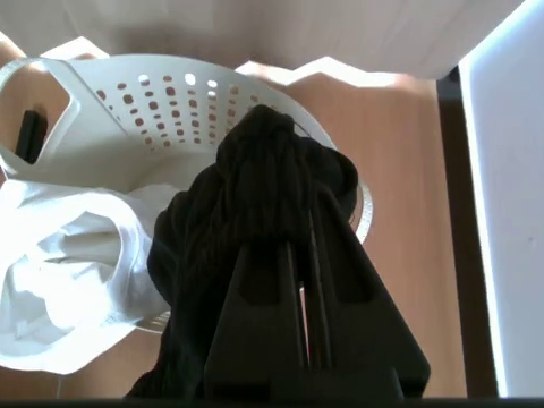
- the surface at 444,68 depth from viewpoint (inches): 35.1
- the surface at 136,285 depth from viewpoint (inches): 17.0
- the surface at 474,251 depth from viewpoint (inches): 32.0
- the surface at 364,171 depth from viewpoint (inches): 34.4
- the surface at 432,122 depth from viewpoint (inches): 36.6
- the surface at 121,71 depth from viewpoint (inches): 20.8
